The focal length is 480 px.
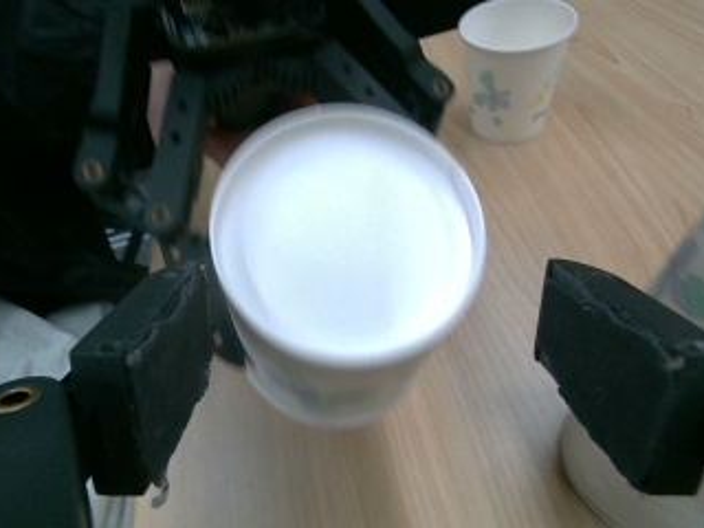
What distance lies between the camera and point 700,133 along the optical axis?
337 millimetres

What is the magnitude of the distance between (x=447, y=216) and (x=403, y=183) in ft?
0.046

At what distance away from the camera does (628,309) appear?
78mm

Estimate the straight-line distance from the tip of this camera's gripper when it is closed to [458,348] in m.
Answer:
0.169

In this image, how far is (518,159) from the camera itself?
351mm

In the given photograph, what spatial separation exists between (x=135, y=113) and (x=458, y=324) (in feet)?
0.663

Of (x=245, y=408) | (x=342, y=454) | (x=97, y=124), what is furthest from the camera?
(x=245, y=408)

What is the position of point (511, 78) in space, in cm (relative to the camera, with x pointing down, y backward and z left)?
(-12.2, -31.6, -10.4)

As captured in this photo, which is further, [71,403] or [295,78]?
[295,78]

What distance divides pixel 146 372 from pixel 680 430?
0.076m

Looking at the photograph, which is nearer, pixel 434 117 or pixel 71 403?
pixel 71 403

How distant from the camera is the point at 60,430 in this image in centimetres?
5.8

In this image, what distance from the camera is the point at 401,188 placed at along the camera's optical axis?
0.122 m

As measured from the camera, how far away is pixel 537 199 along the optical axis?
32.4cm

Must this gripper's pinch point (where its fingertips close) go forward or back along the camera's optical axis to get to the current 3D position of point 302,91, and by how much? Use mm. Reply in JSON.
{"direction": "forward", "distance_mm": 43}

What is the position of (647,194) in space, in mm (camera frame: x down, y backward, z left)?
(-45, -312, -190)

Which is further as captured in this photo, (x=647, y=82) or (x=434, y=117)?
(x=647, y=82)

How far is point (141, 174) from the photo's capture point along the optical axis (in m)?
0.141

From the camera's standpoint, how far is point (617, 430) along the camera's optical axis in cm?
7.7

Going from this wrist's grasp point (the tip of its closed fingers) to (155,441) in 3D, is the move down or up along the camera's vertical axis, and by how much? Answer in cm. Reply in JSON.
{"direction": "down", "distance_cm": 2.0}

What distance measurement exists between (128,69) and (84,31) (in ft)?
0.406

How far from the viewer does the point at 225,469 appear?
0.247 meters

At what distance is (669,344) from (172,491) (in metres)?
0.247

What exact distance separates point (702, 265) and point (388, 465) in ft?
0.559

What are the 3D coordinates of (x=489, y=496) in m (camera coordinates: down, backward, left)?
(0.106, -0.220, -0.063)

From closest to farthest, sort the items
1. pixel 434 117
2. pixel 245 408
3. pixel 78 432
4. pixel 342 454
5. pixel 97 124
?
pixel 78 432, pixel 97 124, pixel 434 117, pixel 342 454, pixel 245 408

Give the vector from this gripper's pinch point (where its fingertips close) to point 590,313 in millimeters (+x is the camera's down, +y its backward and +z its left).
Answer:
(2, 31, -35)
